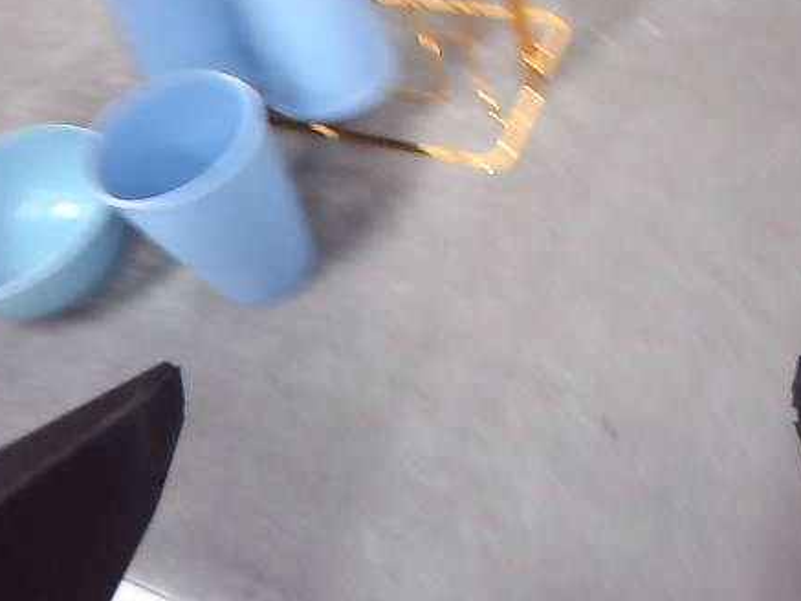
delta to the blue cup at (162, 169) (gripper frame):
left 16.1 centimetres / down 6.7 centimetres / forward 28.2 centimetres
